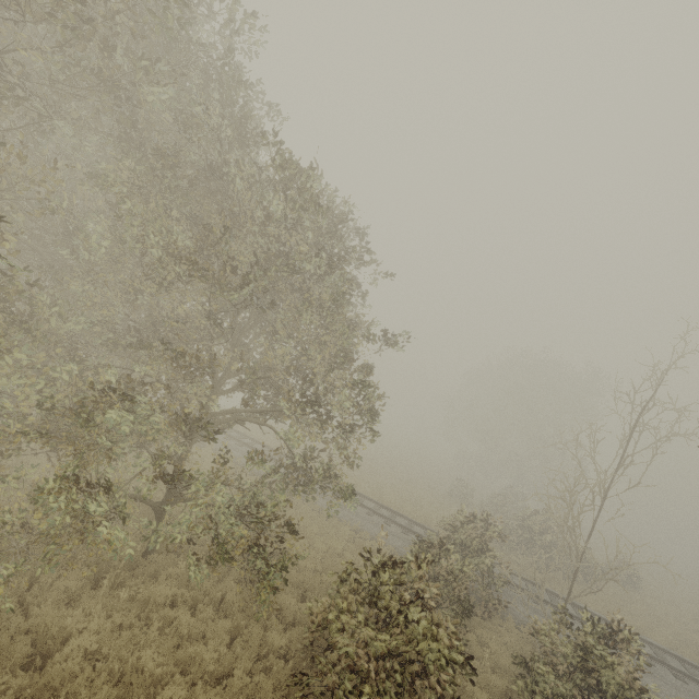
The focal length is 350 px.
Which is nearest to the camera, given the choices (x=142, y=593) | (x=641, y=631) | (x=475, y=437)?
(x=142, y=593)

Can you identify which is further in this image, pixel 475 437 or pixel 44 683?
pixel 475 437

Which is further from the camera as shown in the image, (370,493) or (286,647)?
(370,493)

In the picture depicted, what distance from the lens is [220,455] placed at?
836cm

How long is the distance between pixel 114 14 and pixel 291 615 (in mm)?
13279

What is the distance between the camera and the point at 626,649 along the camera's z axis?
909 centimetres

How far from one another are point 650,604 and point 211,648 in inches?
1117

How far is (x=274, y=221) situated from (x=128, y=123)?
3467mm

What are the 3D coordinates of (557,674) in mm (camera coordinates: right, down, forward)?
(5442, 8498, 9141)

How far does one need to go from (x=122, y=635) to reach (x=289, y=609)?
4.12 m

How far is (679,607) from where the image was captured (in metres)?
24.5

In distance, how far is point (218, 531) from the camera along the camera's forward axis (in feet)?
25.1

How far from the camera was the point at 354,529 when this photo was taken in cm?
1664

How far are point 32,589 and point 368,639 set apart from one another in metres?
7.42

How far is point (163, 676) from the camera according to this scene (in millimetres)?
6953

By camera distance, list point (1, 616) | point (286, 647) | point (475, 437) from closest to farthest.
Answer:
point (1, 616) < point (286, 647) < point (475, 437)

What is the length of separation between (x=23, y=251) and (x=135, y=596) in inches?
396

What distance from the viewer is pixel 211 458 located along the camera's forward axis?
18.3 metres

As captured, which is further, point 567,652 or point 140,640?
point 567,652

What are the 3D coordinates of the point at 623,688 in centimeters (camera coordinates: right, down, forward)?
(596, 739, 762)

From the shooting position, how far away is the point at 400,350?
10.1 m
